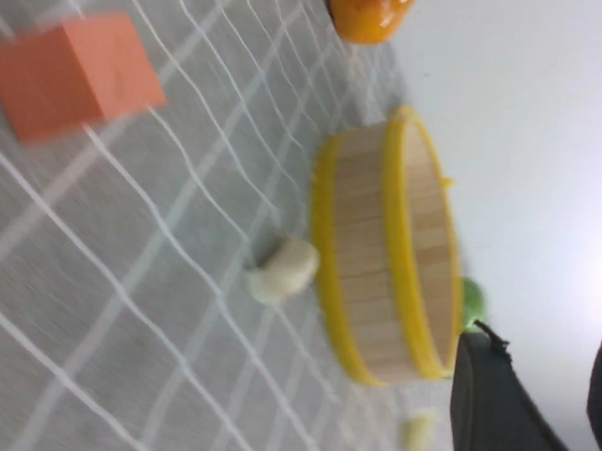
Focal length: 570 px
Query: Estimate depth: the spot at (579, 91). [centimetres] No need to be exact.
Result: The estimated depth of the spot at (579, 91) from the camera is 72 cm.
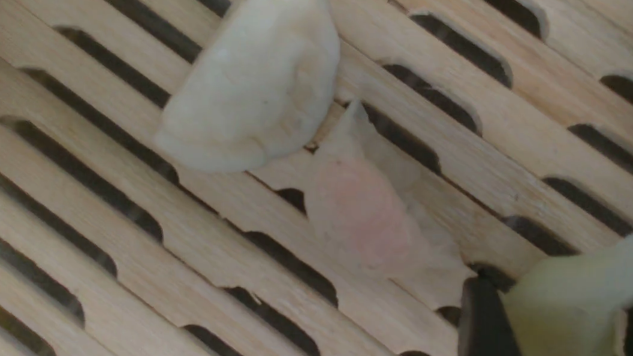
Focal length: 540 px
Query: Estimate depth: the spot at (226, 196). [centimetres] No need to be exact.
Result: The estimated depth of the spot at (226, 196) from the camera is 15 cm.
